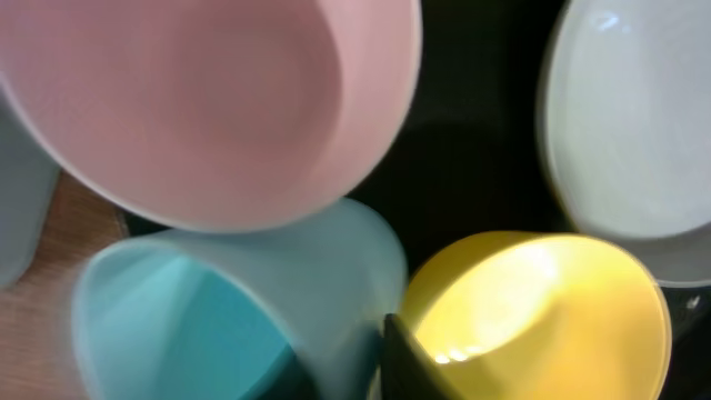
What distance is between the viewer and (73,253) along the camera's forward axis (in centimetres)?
15.0

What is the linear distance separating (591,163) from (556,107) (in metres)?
0.039

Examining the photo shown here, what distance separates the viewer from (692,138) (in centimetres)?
18.8

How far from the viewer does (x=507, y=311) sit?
0.606 feet

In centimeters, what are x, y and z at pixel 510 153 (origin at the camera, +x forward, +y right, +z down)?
(17.5, 7.7, -2.2)

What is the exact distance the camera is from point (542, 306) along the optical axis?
185mm

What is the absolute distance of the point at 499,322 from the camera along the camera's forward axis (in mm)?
185

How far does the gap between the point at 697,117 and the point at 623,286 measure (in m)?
0.106

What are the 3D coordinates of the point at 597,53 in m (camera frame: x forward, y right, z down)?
(0.170, 0.116, -0.069)

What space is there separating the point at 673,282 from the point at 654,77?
0.344ft

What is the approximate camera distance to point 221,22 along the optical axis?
133mm

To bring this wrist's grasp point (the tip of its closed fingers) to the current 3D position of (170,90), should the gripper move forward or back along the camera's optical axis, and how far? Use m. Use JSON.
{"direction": "forward", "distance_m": 0.027}

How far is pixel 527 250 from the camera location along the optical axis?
17.6 centimetres

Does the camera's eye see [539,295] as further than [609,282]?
Yes

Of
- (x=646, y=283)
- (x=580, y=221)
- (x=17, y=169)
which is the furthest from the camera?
(x=580, y=221)

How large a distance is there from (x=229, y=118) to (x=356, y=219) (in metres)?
0.063

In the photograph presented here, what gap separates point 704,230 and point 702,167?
36 millimetres

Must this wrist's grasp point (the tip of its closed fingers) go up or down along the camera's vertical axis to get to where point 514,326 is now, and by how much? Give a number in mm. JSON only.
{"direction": "down", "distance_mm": 32}

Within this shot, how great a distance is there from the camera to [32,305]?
0.152m

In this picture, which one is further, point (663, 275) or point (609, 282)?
point (663, 275)

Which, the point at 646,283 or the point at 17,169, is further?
the point at 646,283

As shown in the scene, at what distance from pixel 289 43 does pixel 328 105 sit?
0.091 feet

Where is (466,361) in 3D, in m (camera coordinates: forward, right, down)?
(0.185, 0.059, 0.084)

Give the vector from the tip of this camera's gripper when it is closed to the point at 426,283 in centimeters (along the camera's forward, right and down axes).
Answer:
(6.5, 3.3, 0.3)

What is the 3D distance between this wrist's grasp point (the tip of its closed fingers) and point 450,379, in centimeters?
11.2

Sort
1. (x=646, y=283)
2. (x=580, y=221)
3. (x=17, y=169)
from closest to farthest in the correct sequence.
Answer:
(x=17, y=169) → (x=646, y=283) → (x=580, y=221)

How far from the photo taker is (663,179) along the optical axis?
0.190 metres
